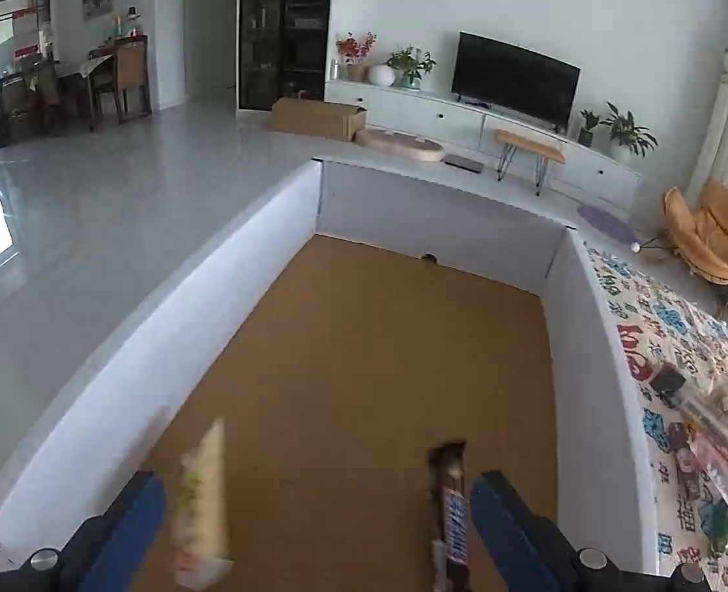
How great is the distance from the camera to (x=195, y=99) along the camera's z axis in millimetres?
3557

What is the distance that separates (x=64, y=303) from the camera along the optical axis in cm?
116.0

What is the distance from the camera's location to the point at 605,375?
0.240 metres

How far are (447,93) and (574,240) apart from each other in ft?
8.893

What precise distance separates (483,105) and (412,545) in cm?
295.4

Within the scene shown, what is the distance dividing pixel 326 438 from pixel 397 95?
2850 millimetres

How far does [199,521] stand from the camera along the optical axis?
0.188 metres

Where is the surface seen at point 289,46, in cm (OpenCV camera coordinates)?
(-50.7, -198.8, 268.7)

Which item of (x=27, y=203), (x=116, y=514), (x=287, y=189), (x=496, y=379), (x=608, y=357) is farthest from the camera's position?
(x=27, y=203)

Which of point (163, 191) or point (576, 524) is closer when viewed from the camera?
point (576, 524)

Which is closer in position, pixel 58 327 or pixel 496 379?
pixel 496 379

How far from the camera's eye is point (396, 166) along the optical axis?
2371 mm

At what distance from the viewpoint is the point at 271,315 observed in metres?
0.356

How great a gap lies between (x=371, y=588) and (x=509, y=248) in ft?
1.203

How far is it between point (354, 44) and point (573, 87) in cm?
157.7

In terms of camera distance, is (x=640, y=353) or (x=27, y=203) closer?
(x=640, y=353)

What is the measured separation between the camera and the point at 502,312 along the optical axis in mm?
414

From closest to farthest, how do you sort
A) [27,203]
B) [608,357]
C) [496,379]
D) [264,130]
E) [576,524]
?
[576,524], [608,357], [496,379], [27,203], [264,130]

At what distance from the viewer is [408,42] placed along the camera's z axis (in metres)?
2.519

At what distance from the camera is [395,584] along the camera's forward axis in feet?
0.617

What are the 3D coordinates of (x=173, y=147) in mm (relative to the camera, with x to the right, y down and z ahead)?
(-1272, -1088, 2441)

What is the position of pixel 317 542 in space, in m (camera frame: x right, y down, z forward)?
(-0.025, 0.144, 0.203)

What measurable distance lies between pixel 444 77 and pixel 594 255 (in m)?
2.507
